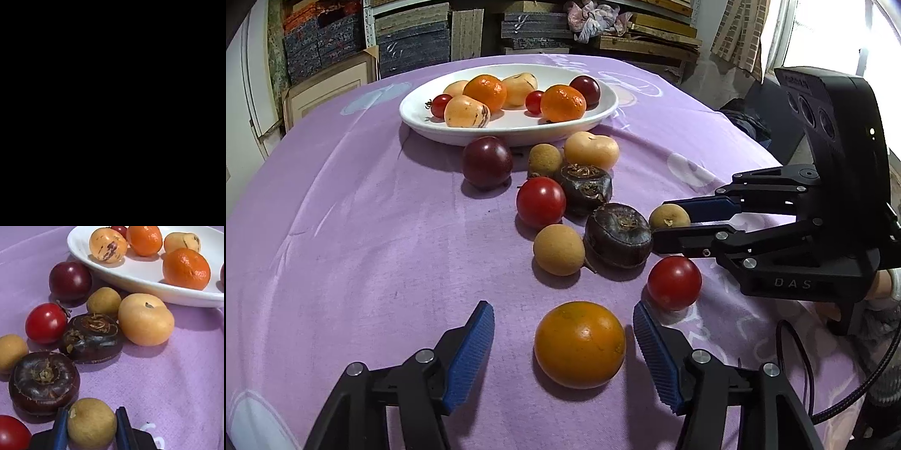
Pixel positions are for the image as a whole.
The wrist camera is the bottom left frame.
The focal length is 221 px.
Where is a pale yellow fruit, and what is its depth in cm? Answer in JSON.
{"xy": [146, 319], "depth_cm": 14.6}
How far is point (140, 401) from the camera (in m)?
0.138
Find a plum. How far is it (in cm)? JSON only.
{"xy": [70, 279], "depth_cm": 18.8}
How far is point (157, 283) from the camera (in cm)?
15.8
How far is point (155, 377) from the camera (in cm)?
14.9
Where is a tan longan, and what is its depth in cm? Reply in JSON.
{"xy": [92, 424], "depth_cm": 10.6}
